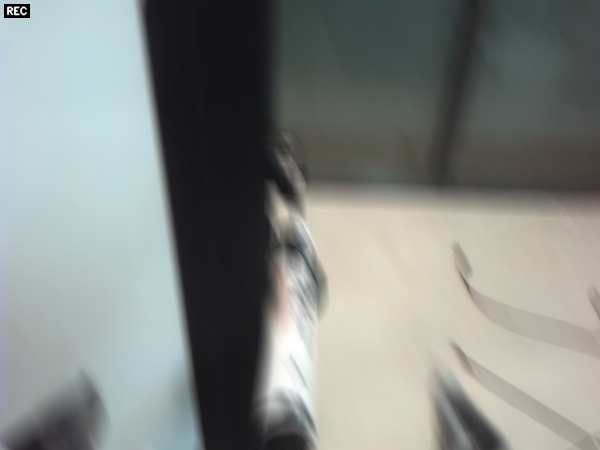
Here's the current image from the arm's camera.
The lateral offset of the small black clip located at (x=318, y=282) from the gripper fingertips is 0.5 in right.
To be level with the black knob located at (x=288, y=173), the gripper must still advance 2.6 in.
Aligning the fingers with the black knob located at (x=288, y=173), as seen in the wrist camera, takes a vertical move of 0.9 in up.
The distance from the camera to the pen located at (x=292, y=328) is 5.7 in.
